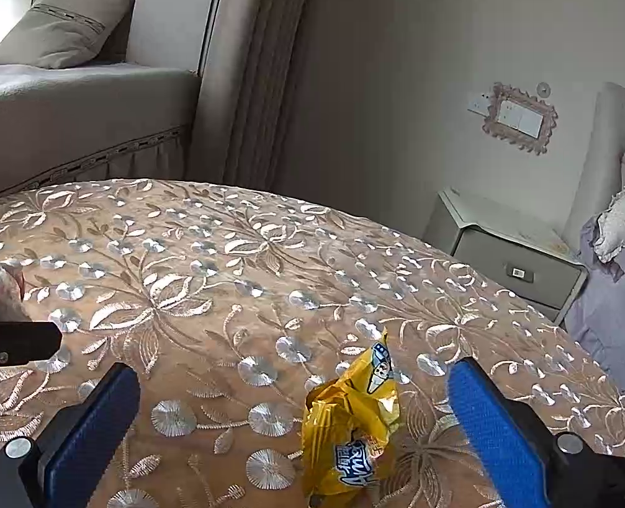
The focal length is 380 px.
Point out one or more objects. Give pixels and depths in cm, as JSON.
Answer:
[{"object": "pale bedside cabinet", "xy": [506, 251], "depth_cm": 97.4}, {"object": "crumpled yellow snack wrapper", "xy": [348, 443], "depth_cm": 14.5}, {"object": "cushion", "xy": [66, 22], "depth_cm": 69.4}, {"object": "cloth", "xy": [196, 288], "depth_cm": 28.4}]

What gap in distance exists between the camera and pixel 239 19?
2.270 feet

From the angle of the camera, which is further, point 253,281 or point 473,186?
point 473,186

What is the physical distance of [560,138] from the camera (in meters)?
1.116

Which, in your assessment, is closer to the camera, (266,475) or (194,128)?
(266,475)

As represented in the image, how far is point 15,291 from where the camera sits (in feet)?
0.417

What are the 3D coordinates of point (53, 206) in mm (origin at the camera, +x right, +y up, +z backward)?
(-273, 52, -334)

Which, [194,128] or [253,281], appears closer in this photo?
[253,281]

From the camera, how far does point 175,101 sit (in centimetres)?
76.6

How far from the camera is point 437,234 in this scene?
1.173m

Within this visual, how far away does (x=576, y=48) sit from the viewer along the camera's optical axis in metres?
0.962

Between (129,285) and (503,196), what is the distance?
1.315m

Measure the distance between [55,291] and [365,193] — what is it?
3.912ft

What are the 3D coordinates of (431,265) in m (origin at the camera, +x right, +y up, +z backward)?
(0.137, -0.013, -0.426)

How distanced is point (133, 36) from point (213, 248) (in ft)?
2.758

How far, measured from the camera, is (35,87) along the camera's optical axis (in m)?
0.378

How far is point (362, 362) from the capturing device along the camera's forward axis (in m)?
0.167

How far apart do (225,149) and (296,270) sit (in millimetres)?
584
